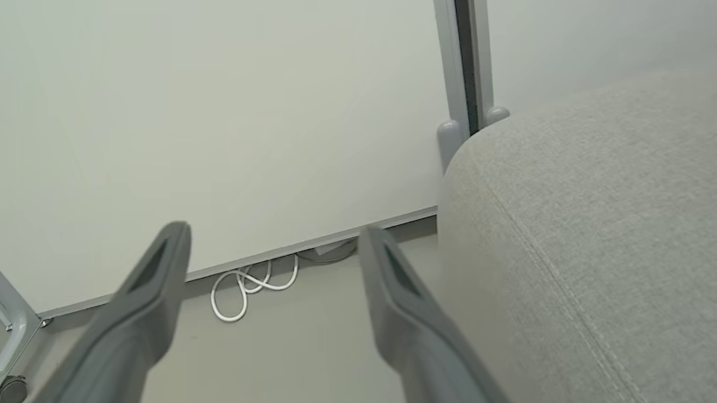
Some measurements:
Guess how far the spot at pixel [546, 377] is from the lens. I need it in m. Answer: 0.287m from the camera.
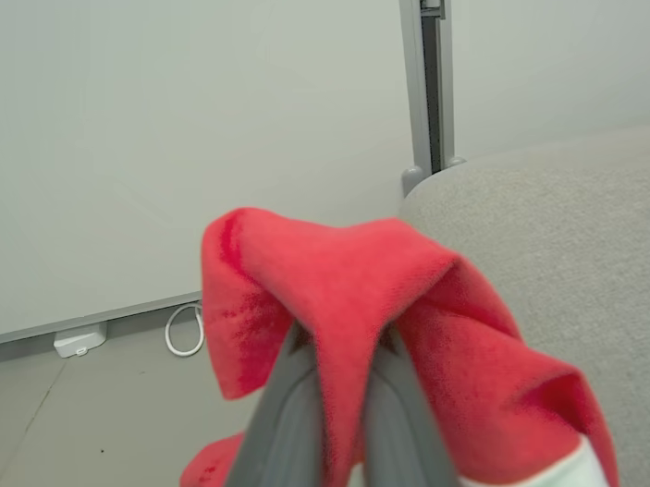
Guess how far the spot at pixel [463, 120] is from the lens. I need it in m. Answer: 0.773m from the camera.
